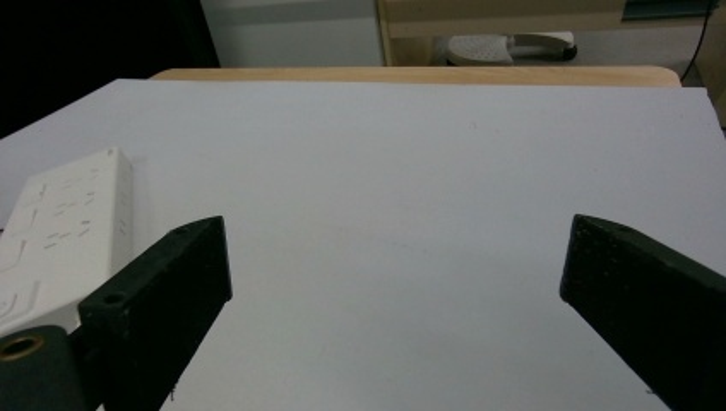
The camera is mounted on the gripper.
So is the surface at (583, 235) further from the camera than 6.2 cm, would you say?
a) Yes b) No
a
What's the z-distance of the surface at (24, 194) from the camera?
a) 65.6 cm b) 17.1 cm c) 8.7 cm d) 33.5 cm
d
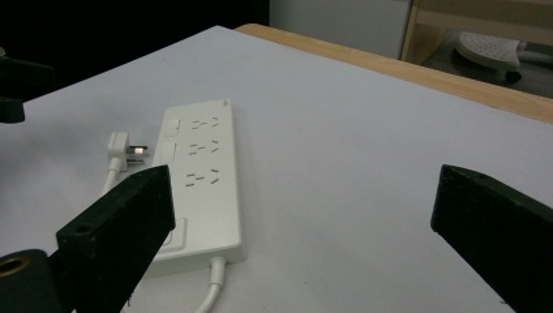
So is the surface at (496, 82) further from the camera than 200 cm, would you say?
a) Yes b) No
b
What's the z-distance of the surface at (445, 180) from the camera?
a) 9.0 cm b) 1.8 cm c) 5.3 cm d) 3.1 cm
a
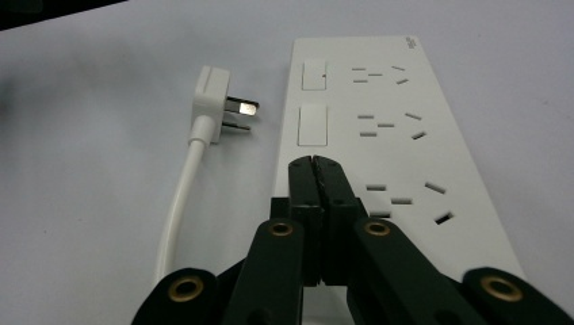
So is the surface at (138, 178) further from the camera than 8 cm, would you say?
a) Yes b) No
a
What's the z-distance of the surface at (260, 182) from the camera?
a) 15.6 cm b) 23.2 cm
a
